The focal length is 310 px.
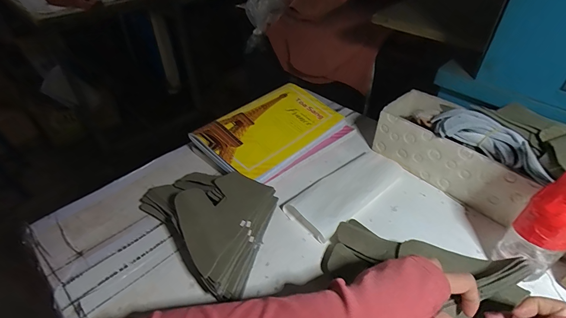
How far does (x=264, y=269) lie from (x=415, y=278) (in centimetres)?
20.0

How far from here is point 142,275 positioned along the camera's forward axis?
1.314ft

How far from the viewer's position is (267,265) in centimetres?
41.7

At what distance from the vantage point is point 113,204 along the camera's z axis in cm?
49.6

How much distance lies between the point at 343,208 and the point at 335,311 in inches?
8.52

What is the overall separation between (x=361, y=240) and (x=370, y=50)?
62.1cm

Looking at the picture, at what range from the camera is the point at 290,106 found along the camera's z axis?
0.616m

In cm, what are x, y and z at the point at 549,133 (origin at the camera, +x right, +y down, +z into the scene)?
(35.8, -3.4, 42.0)

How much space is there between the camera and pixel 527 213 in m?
0.362

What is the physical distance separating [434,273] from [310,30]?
908 millimetres

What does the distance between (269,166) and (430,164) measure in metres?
0.265

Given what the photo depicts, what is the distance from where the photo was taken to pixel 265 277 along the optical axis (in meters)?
0.405

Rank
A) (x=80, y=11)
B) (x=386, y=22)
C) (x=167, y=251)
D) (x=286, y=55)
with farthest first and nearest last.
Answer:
(x=80, y=11), (x=286, y=55), (x=386, y=22), (x=167, y=251)

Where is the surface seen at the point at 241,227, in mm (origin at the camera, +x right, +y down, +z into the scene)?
(-53, 88, 400)

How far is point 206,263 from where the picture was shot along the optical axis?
366mm

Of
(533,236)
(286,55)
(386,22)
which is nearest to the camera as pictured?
(533,236)

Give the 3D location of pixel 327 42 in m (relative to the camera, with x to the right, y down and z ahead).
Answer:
(0.137, -0.362, 0.968)

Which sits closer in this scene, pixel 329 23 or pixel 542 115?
pixel 542 115

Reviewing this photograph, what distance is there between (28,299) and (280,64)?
6.367ft

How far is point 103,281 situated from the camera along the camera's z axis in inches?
15.52

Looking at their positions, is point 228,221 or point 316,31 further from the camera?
point 316,31

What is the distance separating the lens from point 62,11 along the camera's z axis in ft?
4.101

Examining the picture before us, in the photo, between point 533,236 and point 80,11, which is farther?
point 80,11
